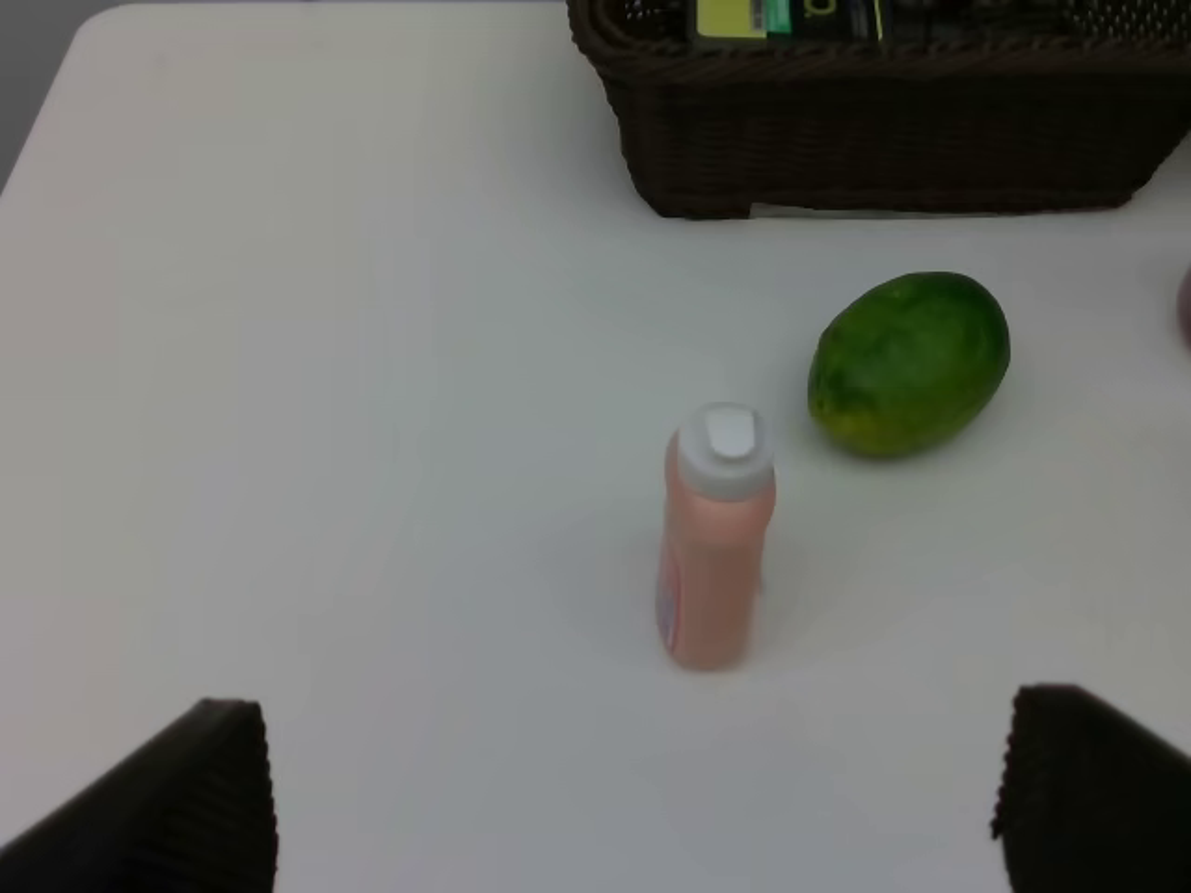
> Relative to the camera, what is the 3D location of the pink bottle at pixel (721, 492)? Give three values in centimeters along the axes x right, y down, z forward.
(3.6, 1.5, 31.8)
